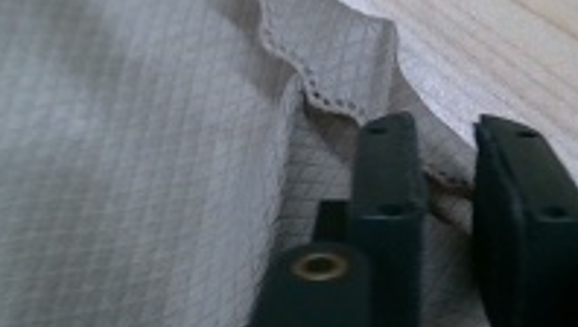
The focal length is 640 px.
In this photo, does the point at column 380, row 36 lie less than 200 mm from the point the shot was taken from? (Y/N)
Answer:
Y
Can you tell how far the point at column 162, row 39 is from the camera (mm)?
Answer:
roughly 107 mm
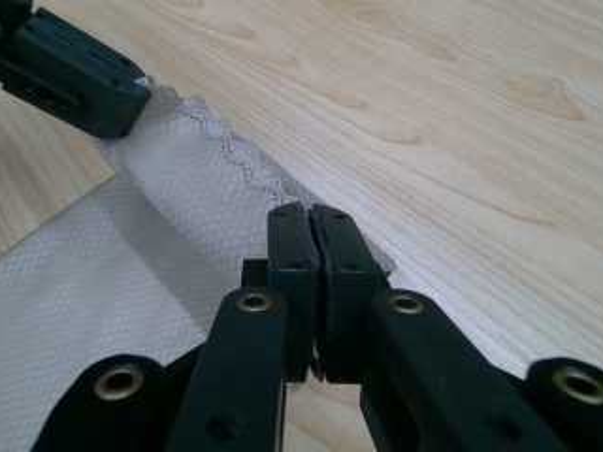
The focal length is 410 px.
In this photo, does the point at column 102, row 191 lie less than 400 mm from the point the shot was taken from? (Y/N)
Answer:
Y
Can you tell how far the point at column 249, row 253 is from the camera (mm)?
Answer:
roughly 103 mm
